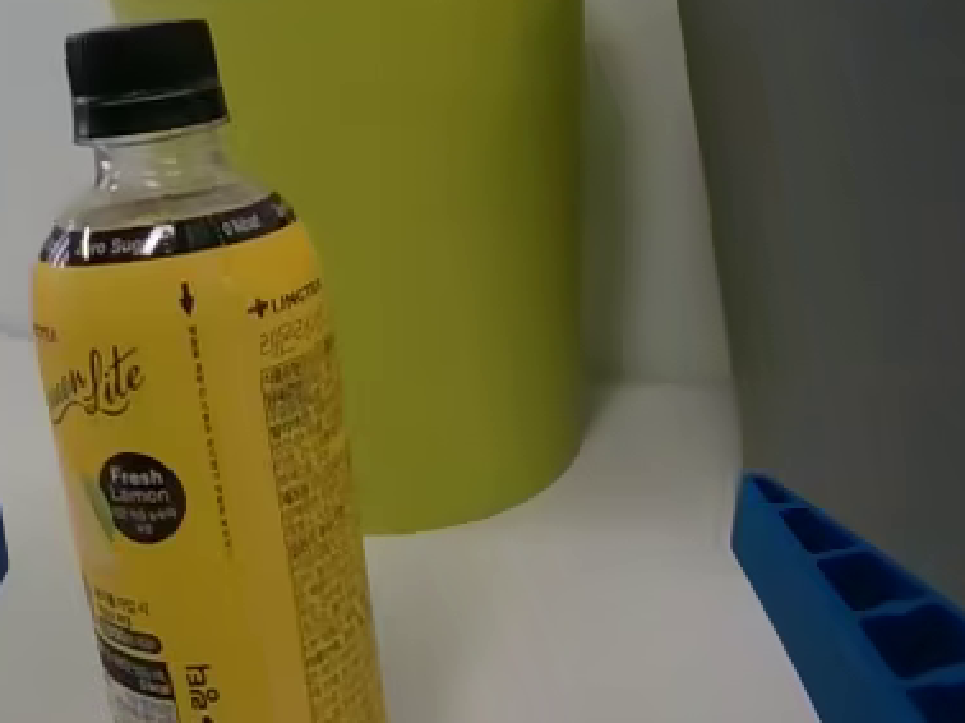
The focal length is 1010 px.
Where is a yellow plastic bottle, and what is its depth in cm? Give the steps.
Pixel: (218, 530)
Edges: (71, 516), (348, 460)
Size in the image = sqrt((348 - 71)^2 + (516 - 460)^2) = 283 px
Actual size ≈ 6.0 cm
Depth = focal length * actual size / size in the image = 1010 * 6.0 / 283 = 21.4 cm
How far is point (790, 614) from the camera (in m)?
0.132
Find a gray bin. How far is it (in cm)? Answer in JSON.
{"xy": [848, 195], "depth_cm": 27.6}
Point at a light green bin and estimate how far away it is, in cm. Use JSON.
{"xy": [417, 195], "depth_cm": 36.0}
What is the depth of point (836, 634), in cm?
11.5
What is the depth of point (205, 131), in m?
0.201
